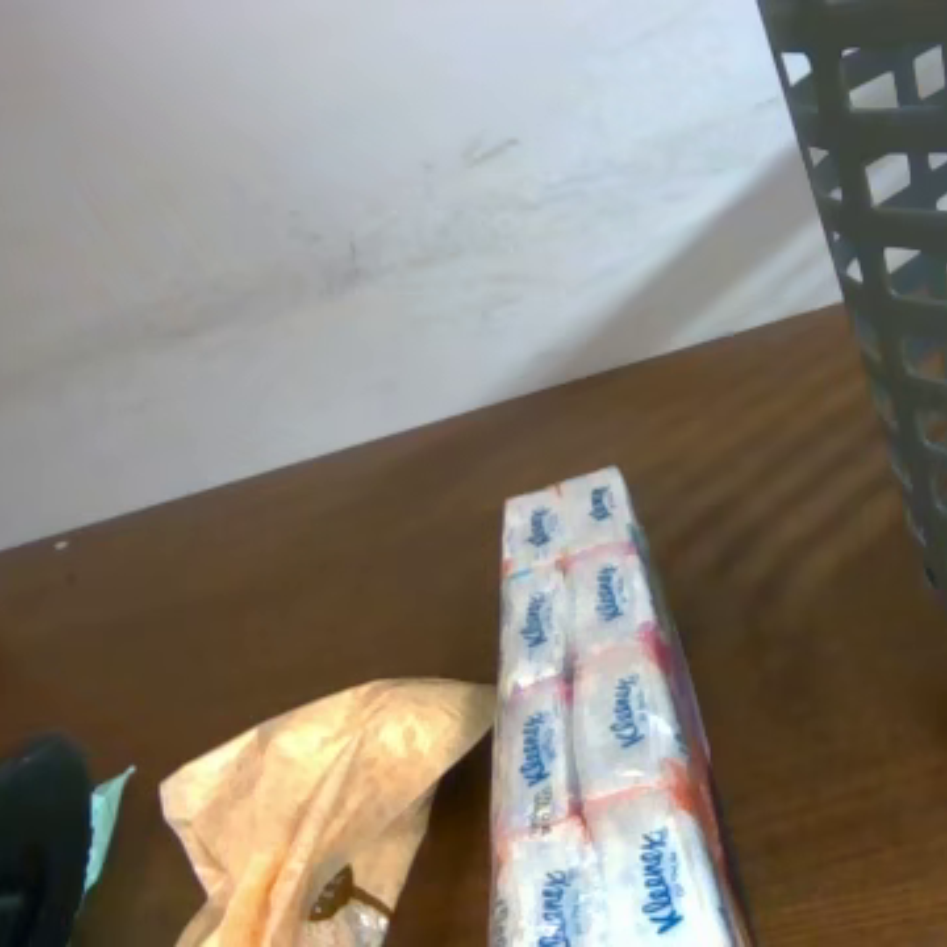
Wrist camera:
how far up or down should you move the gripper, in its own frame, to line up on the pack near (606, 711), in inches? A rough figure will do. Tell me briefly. The gripper should go 4 inches down.
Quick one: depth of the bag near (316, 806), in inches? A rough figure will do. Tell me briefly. The camera is 12 inches from the bag near (316, 806).
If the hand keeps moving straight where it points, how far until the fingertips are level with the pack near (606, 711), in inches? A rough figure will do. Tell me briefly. 5 inches in the pointing direction.
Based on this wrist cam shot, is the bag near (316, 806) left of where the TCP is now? Yes.
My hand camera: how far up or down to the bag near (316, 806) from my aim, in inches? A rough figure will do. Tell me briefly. About 6 inches down.
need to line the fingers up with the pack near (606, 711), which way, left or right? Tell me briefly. Right, that's it.
